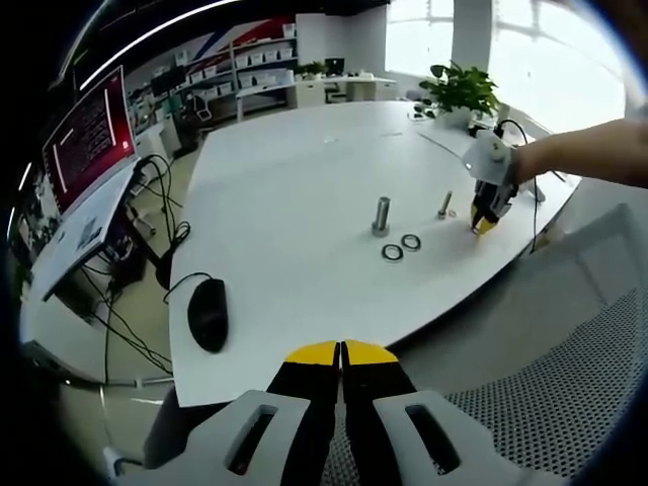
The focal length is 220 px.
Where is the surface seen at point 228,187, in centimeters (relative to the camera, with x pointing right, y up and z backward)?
(-27.5, 14.9, -48.8)

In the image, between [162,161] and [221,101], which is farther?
[221,101]

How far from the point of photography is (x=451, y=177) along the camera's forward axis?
1.622 feet

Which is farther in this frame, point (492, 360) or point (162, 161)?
point (162, 161)

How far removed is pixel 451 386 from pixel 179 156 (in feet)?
14.361

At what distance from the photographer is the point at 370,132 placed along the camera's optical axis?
69.9 cm

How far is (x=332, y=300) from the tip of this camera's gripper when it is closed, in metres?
0.166

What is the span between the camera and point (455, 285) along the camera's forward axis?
0.292 meters

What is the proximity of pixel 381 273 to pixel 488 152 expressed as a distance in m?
0.239

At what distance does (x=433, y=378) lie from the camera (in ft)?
0.700

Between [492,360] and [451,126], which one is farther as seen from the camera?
[451,126]

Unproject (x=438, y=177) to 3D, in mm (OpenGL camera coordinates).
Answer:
(268, 177, -491)

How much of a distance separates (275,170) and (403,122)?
64.7 cm

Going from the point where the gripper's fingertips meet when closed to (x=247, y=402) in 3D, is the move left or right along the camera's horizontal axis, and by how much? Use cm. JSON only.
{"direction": "left", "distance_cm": 2.7}

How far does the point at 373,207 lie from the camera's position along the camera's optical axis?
413 millimetres

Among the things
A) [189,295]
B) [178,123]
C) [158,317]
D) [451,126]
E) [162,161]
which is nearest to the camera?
[189,295]

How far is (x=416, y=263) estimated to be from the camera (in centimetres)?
32.2

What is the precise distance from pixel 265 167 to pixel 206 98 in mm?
5108

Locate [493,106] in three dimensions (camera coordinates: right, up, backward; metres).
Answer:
(0.801, 0.705, -0.685)

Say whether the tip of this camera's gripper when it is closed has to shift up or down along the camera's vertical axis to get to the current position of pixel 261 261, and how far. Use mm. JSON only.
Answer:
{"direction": "up", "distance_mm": 25}

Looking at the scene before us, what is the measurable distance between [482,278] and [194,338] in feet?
1.466

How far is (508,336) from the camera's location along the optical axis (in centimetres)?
23.0

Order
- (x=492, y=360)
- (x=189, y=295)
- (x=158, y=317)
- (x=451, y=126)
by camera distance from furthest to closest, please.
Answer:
1. (x=158, y=317)
2. (x=451, y=126)
3. (x=189, y=295)
4. (x=492, y=360)

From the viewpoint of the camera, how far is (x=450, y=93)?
0.682 meters

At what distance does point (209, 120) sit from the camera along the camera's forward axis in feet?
11.018

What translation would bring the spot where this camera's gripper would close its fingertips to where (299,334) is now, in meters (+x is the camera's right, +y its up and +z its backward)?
(-0.044, -0.063, -0.132)

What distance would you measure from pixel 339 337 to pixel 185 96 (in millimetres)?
5394
